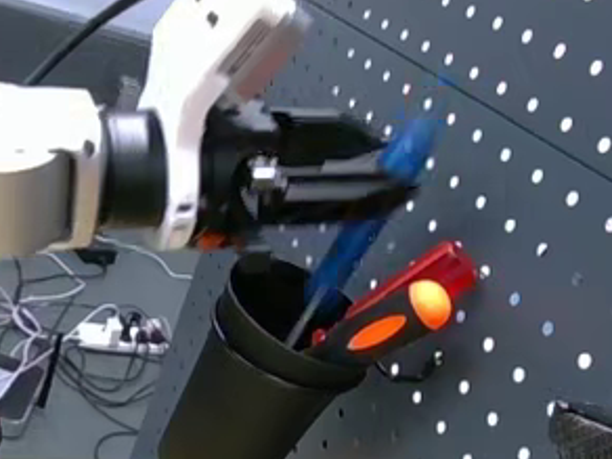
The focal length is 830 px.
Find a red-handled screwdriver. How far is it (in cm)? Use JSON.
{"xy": [416, 311], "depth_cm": 33.3}
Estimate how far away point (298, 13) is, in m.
0.278
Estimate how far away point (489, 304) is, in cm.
34.9
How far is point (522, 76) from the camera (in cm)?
34.7
